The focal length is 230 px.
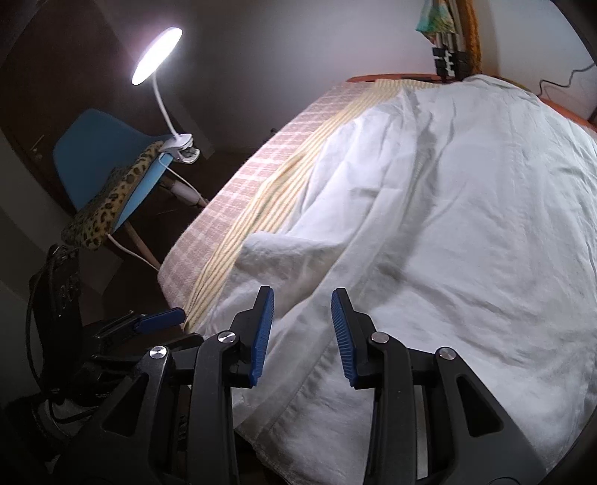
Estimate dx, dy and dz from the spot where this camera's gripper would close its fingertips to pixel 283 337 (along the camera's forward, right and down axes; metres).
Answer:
(0.029, -0.013, 0.038)

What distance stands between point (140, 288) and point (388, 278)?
1.250m

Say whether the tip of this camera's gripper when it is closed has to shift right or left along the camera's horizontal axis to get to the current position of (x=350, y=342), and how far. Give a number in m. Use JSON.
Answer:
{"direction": "right", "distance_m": 0.018}

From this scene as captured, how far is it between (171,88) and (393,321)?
1671 millimetres

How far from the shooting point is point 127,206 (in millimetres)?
435

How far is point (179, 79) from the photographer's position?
964 mm

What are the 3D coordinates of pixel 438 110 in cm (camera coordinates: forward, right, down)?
(24.8, 20.1, -18.2)

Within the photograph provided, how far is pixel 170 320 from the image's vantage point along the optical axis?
0.665 ft

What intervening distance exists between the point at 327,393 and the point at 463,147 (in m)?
0.272

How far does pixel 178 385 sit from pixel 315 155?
300 millimetres

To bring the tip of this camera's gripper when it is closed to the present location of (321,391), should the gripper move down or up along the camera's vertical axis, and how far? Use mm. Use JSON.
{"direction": "down", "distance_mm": 67}

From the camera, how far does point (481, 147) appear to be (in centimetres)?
18.2

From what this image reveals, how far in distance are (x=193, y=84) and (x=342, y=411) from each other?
139.0cm

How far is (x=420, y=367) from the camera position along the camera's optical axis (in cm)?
6.4

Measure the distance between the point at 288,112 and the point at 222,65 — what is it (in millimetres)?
373

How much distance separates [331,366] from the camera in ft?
0.447

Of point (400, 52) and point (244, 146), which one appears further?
point (244, 146)

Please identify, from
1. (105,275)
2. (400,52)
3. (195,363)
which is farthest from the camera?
(105,275)

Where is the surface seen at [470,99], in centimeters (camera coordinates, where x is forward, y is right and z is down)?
(22.7, 26.2, -20.9)

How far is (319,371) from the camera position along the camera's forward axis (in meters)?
0.138

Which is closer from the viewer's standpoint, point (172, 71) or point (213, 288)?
point (213, 288)

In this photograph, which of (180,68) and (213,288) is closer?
(213,288)

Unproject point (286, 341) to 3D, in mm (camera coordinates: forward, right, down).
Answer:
(156, -9, 76)

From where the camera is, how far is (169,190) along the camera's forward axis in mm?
623

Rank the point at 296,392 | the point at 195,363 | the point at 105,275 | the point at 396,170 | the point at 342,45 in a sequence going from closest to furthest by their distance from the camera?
the point at 195,363 < the point at 296,392 < the point at 396,170 < the point at 342,45 < the point at 105,275

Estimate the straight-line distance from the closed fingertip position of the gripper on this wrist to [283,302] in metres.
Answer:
0.052

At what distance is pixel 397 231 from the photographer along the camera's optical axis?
0.573ft
